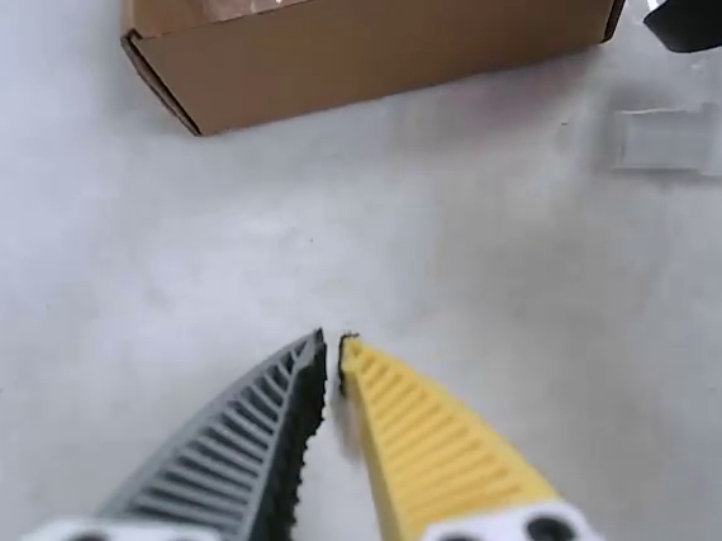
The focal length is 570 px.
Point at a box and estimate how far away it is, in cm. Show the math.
Position in the image: (376, 48)
Edges: (122, 34), (612, 34)
Apparent size = 612 - 122 = 490 px
Physical size ≈ 16.4 cm
Depth = focal length × physical size / apparent size = 570 × 16.4 / 490 = 19.1 cm
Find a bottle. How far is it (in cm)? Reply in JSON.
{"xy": [665, 137], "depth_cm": 17.7}
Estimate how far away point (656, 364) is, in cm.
16.1
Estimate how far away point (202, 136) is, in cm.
22.0
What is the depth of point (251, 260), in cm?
19.5
